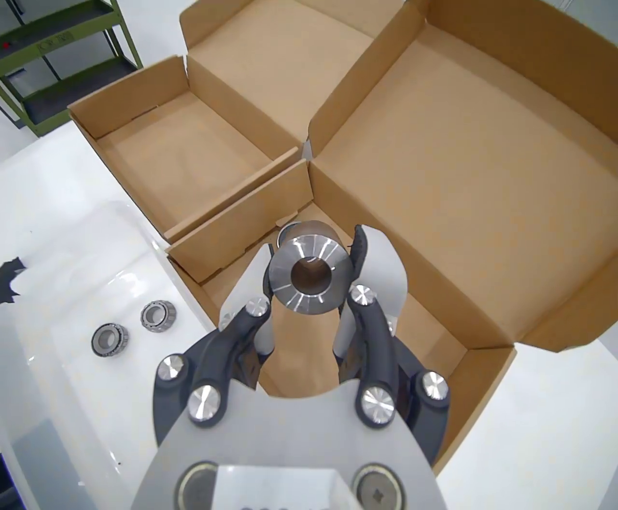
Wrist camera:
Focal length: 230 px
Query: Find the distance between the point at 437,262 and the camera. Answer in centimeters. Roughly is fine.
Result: 24
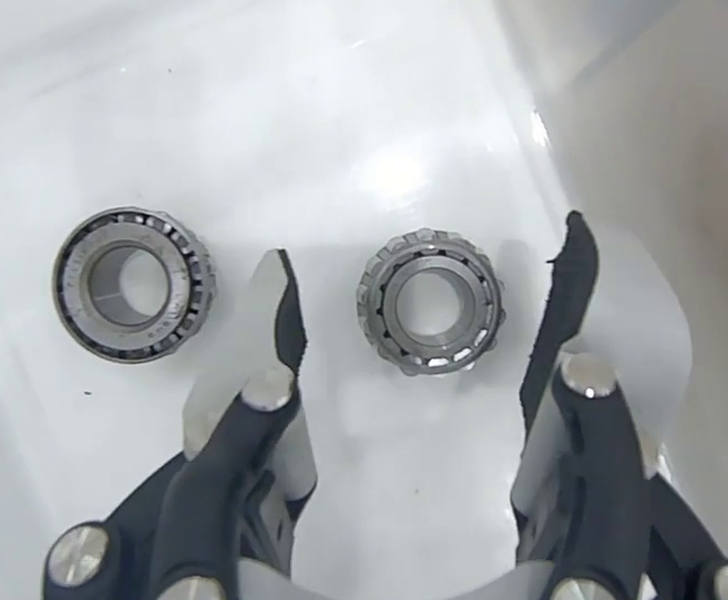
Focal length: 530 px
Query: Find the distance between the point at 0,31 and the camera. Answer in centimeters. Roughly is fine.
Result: 14
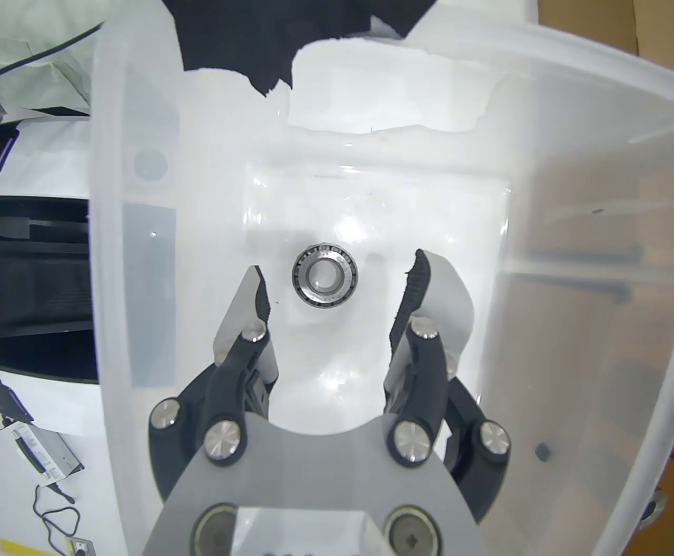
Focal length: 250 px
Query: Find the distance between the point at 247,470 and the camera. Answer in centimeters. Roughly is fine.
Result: 5
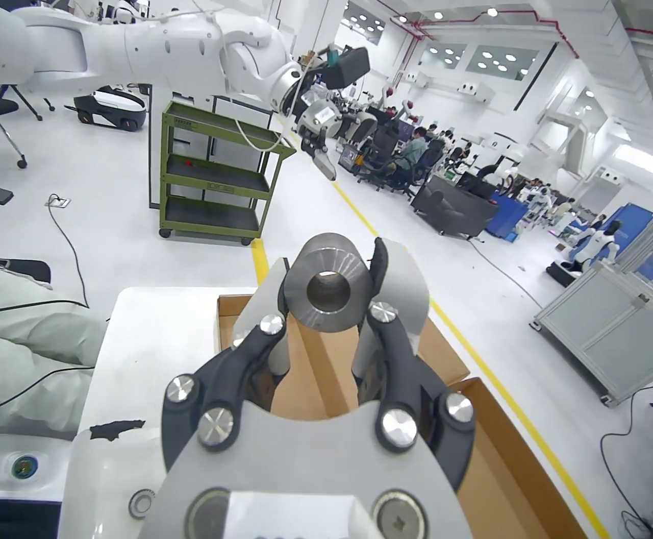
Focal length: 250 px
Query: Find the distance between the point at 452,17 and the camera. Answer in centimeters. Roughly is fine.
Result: 500
